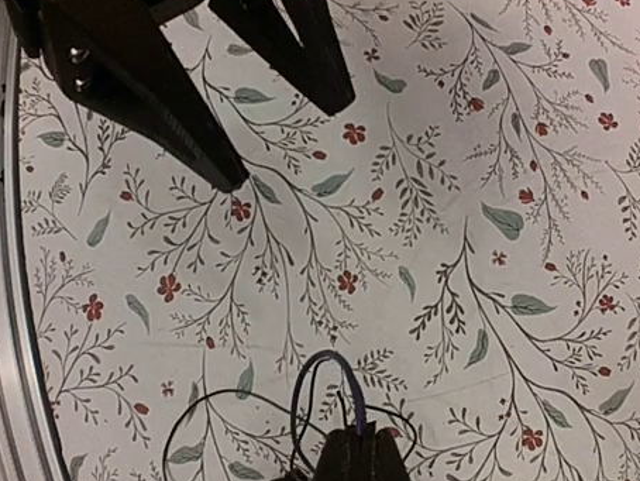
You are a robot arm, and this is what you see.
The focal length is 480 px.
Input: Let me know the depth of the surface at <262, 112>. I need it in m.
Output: 0.344m
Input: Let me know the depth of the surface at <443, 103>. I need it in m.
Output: 0.333m
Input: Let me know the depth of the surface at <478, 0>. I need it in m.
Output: 0.351m
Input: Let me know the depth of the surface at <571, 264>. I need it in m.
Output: 0.300m
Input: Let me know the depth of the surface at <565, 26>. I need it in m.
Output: 0.340m
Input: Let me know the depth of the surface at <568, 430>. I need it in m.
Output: 0.276m
